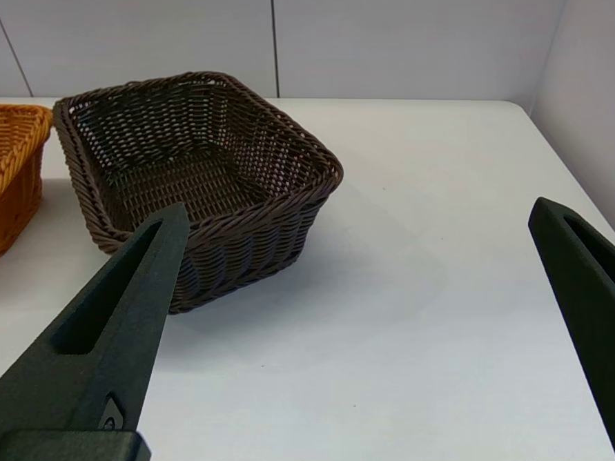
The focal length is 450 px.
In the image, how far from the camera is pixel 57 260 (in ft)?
1.433

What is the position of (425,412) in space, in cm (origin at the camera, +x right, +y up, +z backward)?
(8.3, -12.8, -31.1)

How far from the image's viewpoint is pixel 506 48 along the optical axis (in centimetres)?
65.4

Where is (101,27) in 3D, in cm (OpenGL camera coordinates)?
(-30.4, 29.9, -66.1)

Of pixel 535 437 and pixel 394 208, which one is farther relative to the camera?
pixel 394 208

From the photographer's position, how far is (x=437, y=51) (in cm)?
66.1

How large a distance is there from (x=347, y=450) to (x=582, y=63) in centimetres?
57.0

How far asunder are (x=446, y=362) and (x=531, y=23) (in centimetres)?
53.7

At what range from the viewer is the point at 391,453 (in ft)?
0.950

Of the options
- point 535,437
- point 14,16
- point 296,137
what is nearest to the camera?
point 535,437

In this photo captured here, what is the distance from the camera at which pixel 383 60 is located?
0.673 m

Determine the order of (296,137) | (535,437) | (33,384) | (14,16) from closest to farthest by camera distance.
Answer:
(33,384)
(535,437)
(296,137)
(14,16)

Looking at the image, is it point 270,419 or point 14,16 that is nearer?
point 270,419

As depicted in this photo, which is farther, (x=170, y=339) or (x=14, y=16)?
(x=14, y=16)

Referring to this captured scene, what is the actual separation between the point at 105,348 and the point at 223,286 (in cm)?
30.4

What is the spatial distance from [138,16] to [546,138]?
63.0cm

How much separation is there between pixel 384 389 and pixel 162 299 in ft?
0.853

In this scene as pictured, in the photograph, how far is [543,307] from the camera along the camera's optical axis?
0.381 meters

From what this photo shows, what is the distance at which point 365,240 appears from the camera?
0.453 m

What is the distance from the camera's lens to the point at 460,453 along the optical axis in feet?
0.945

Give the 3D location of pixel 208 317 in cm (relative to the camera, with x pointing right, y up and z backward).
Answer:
(-8.4, -7.4, -37.9)

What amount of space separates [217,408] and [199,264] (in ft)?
0.339

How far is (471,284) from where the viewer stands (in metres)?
0.404
